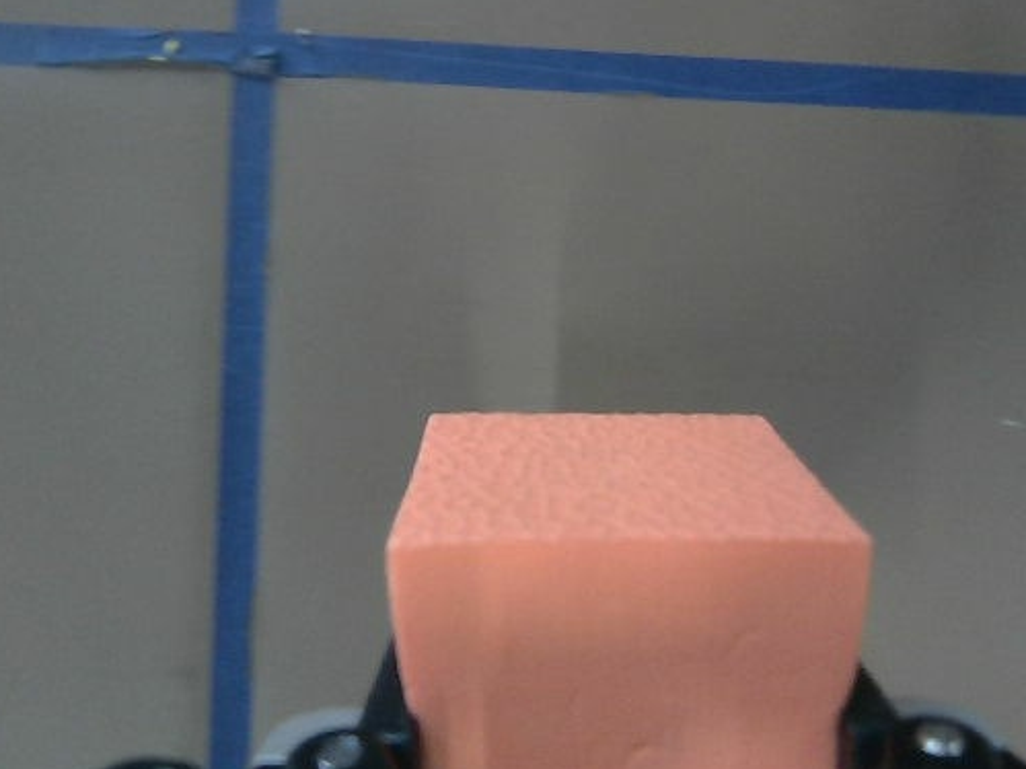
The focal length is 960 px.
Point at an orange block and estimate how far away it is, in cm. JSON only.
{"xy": [630, 591], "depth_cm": 11.5}
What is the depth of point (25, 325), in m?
0.23
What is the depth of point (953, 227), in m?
0.23
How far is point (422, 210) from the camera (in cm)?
22.7
